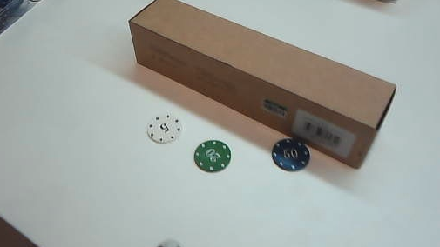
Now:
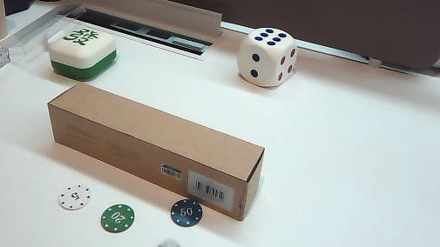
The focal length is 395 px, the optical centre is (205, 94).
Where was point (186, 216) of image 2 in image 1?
[290, 158]
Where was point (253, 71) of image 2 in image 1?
out of view
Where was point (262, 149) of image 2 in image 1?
[394, 87]
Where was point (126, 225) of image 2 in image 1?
[223, 165]
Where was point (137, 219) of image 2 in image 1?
[234, 158]
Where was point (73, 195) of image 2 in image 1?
[162, 126]
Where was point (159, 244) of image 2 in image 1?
[262, 191]
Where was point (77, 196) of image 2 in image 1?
[167, 128]
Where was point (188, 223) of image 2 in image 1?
[293, 168]
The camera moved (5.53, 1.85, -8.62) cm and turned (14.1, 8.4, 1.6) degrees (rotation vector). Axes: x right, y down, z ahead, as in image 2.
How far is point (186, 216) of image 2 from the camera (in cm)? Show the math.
Same point in image 1: (290, 158)
Lens distortion: small
Without the rotation = (290, 158) rotated by (-14.1, -8.4, -1.6) degrees = (238, 260)
Shift in x = 238 − 186 = 52 px
Pixels from centre = 238 − 205 = 33 px
Depth = (focal length × move right − pixels from centre × move ahead) / shift = (395 × 5.53 − 33 × (-8.62)) / 52 = (2184.35 − (-284.46)) / 52 = 2468.81 / 52 = 47.5 cm
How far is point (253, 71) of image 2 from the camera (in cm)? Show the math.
Same point in image 1: out of view, so can't triangulate
Depth ≈ 70.2 cm
